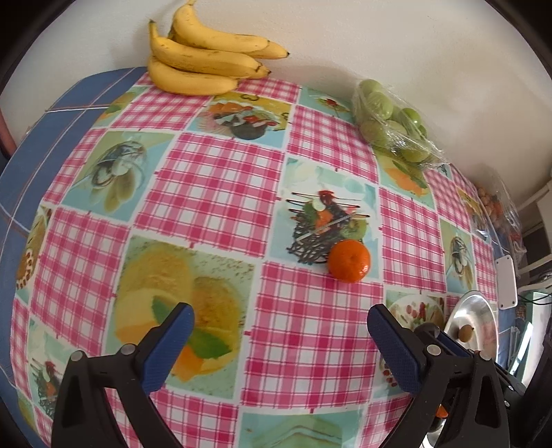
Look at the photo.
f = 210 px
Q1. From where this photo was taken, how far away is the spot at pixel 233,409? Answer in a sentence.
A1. The depth is 126 millimeters.

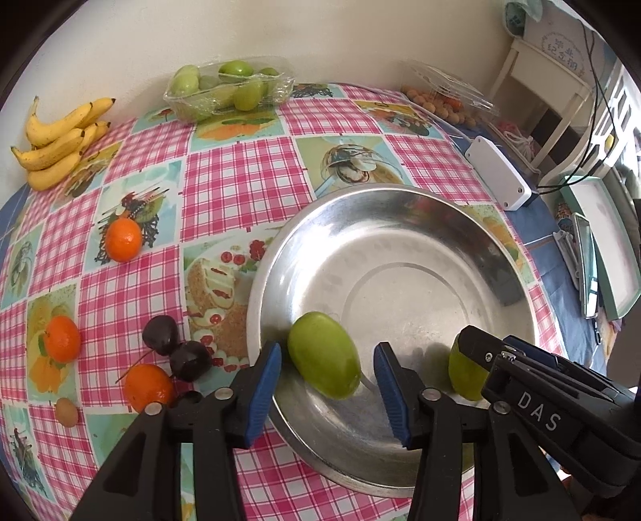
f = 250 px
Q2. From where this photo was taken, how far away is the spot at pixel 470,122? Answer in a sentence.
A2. The depth is 347 millimeters.

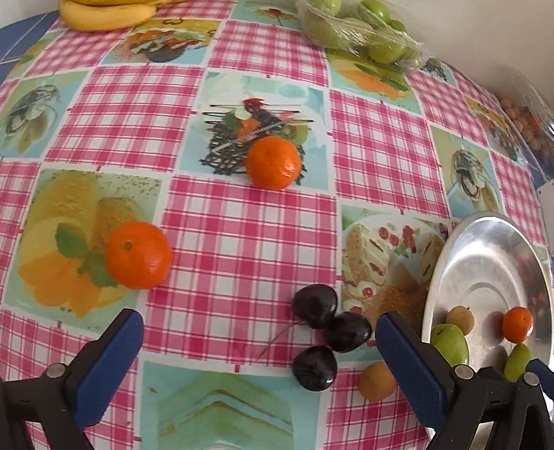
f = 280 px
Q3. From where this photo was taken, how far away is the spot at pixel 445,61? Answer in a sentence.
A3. The depth is 364 millimeters.

